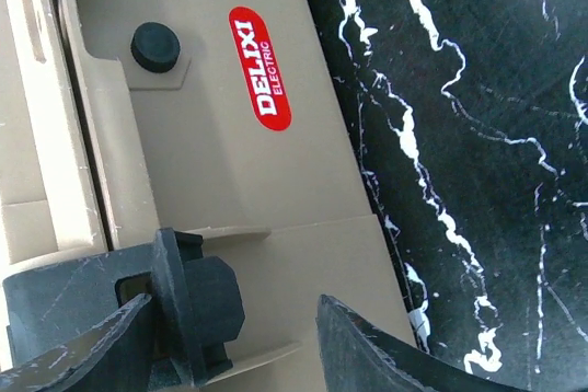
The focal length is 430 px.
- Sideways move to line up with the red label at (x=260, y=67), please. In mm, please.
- right 13 mm
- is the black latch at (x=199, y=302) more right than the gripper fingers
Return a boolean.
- false
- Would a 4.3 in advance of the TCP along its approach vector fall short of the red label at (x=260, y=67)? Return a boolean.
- true
